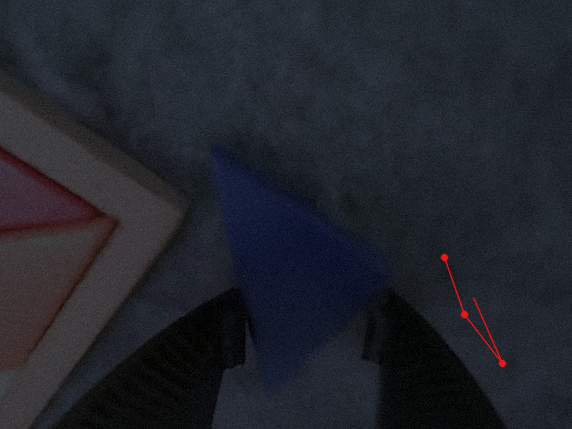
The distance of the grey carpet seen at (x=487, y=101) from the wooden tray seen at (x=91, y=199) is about 81 millimetres.
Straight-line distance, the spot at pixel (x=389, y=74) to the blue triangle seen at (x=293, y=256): 42 millimetres.
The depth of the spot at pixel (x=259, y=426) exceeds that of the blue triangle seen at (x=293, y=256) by 29 millimetres.
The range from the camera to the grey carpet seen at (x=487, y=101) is 99 millimetres.
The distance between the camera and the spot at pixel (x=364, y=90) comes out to 98 millimetres.
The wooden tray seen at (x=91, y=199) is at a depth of 98 millimetres.
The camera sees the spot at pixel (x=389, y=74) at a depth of 97 millimetres.
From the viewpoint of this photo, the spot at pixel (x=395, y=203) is 108 millimetres away.
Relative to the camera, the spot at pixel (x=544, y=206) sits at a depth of 109 millimetres.
